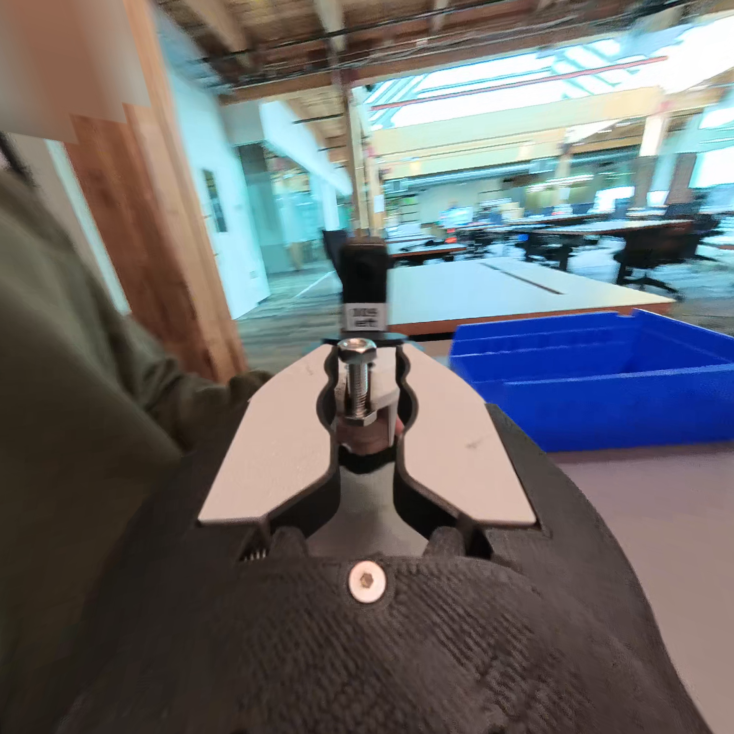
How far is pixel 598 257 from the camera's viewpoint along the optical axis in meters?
4.926

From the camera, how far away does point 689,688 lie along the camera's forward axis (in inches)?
6.91

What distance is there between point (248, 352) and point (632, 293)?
9.888ft

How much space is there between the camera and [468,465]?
7.5cm

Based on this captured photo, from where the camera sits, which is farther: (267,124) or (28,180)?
(267,124)

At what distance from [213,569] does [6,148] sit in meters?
0.849

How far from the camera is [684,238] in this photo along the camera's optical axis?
2741 millimetres

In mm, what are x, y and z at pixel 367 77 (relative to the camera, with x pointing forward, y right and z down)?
(4195, 13, -3945)

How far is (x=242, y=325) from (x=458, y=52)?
14.948 ft

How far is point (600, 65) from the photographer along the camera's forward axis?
4.544 meters

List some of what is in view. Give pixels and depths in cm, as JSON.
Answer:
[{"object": "nut", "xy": [357, 419], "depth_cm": 15.2}, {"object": "blue bin", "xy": [595, 377], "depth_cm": 30.3}]

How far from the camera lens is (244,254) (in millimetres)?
4977

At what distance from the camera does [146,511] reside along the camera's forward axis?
0.209 feet

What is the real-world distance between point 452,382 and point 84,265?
37.4 cm

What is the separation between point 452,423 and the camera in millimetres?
86

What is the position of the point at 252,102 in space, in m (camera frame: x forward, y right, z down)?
(4.448, -1.654, -3.818)
